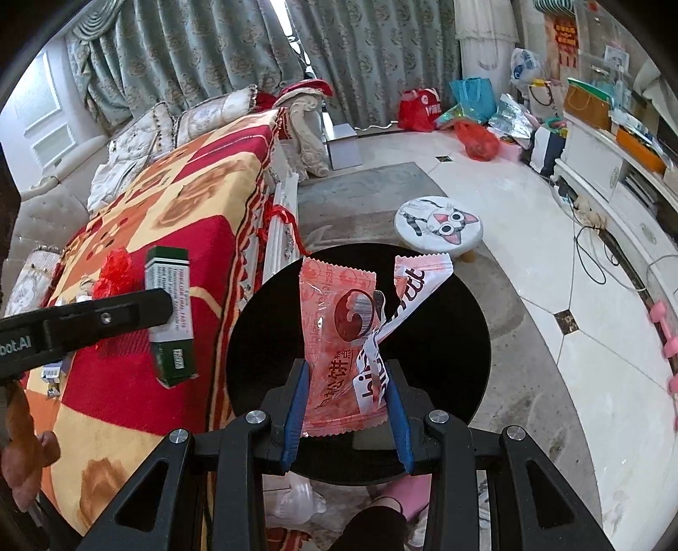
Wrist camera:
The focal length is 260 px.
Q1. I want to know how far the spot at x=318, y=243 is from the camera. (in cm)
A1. 98 centimetres

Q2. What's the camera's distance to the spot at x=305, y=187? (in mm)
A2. 1277 millimetres

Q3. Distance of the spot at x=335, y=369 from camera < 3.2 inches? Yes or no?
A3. No

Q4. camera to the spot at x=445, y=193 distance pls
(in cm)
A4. 106 centimetres

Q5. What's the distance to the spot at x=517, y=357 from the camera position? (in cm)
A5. 58 centimetres

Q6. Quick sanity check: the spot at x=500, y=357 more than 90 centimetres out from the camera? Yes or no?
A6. No

